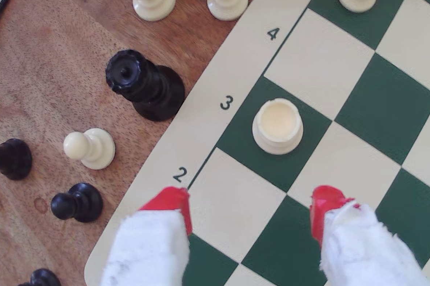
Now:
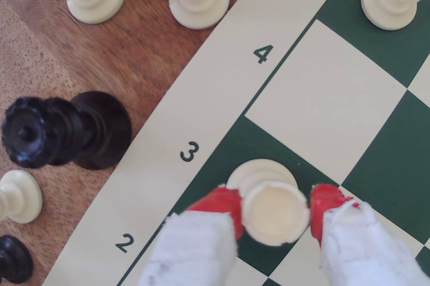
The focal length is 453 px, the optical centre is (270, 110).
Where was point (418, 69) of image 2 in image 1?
[381, 37]
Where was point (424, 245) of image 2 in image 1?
[401, 166]
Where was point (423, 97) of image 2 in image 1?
[388, 57]
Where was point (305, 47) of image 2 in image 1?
[301, 28]
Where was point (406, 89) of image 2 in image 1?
[374, 51]
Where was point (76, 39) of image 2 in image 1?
[141, 32]
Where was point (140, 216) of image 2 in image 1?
[192, 153]
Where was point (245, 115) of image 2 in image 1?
[264, 75]
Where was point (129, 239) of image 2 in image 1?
[183, 171]
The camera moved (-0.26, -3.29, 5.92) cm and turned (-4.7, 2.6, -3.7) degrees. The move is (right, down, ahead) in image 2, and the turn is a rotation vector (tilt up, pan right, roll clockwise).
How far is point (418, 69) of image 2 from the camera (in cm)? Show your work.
Same point in image 1: (381, 37)
Lens distortion: too large to triangulate
Depth ≈ 13.6 cm
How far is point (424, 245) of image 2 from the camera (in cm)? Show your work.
Same point in image 1: (401, 166)
Lens distortion: too large to triangulate
Depth ≈ 13.4 cm
